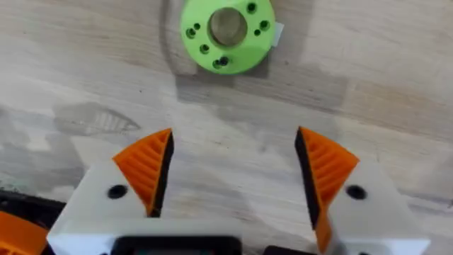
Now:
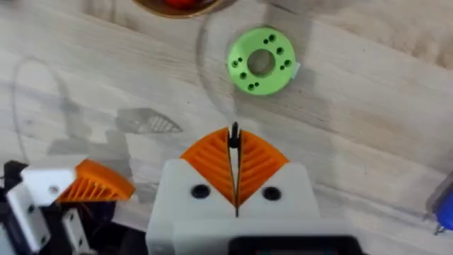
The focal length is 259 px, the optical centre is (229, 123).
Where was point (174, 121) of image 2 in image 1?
[127, 117]
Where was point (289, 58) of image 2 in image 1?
[267, 18]
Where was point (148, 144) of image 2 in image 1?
[102, 147]
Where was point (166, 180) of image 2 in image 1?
on the gripper
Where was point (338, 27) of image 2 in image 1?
out of view
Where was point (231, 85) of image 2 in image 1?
[193, 63]
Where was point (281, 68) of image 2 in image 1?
[256, 33]
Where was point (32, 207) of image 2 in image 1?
out of view
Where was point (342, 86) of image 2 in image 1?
[343, 50]
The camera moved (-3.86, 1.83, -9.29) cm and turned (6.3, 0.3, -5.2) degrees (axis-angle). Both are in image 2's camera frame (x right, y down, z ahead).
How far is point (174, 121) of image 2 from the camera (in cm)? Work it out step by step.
In image 1: (127, 117)
Lens distortion: small
Corrected for the turn = (127, 117) rotated by (-6.3, -0.3, 5.2) degrees = (125, 136)
Disparity in x = 125 − 174 = -49 px
Pixels from centre = 125 − 229 = -104 px
Depth = (focal length × move right − pixels from centre × move ahead) ÷ disparity = (259 × (-3.86) − (-104) × (-9.29)) ÷ (-49) = (-999.74 − 966.16) ÷ (-49) = -1965.9 ÷ (-49) = 40.1 cm
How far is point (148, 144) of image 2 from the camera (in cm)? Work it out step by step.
In image 1: (102, 147)
Lens distortion: small
Corrected for the turn = (102, 147) rotated by (-6.3, -0.3, 5.2) degrees = (96, 164)
Disparity in x = 96 − 148 = -52 px
Pixels from centre = 96 − 229 = -133 px
Depth = (focal length × move right − pixels from centre × move ahead) ÷ disparity = (259 × (-3.86) − (-133) × (-9.29)) ÷ (-52) = (-999.74 − 1235.57) ÷ (-52) = -2235.31 ÷ (-52) = 43.0 cm
